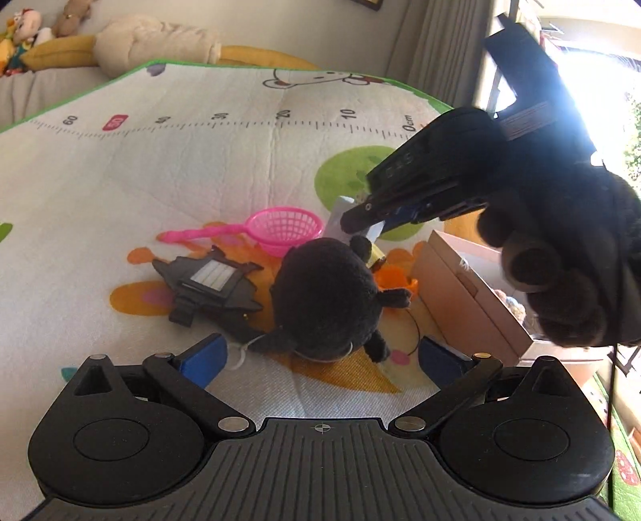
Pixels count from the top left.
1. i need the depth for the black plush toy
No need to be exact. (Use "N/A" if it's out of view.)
Around 174mm
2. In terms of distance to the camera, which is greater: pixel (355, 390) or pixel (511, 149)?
Pixel (355, 390)
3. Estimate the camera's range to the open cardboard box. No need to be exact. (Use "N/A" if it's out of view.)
Around 243mm
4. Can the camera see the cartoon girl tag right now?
No
